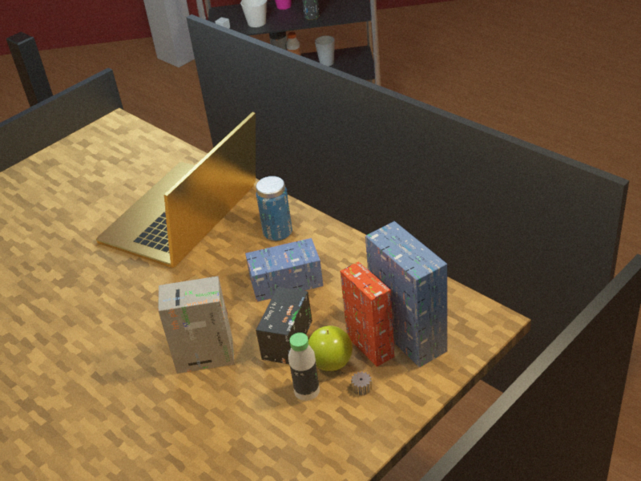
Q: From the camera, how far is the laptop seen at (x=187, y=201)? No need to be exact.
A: ~6 feet
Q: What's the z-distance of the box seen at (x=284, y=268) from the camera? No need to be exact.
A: ~6 feet
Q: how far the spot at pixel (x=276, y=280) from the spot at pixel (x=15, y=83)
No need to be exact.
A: ~9 feet
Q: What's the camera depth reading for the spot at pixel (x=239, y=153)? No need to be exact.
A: ~6 feet
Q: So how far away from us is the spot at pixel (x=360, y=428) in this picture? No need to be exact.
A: ~5 feet
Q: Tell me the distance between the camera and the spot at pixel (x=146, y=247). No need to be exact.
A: ~6 feet
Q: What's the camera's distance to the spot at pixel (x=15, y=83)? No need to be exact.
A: ~13 feet
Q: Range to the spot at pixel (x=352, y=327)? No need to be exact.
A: ~5 feet
